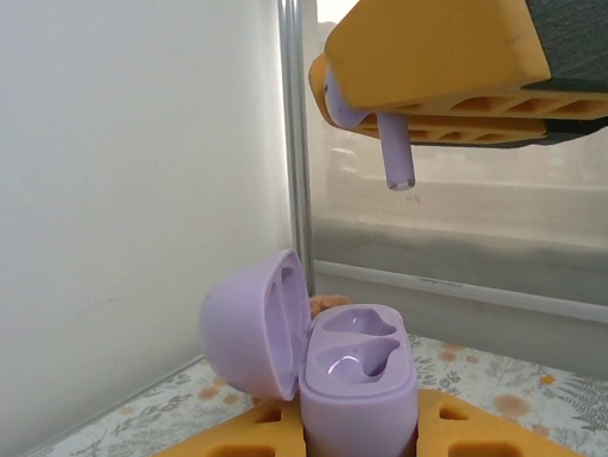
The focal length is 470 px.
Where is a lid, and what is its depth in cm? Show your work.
Position in the image: (256, 312)
Endpoints: (247, 392), (260, 262)
Size in pixels = √((260 - 247)² + (392 - 262)²) = 131 px
Physical size ≈ 2.3 cm
Depth = focal length × physical size / size in pixels = 470 × 2.3 / 131 = 8.3 cm
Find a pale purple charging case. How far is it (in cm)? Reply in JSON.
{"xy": [349, 357], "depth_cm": 8.9}
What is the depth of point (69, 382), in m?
0.625
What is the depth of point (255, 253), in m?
0.907
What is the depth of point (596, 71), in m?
0.082
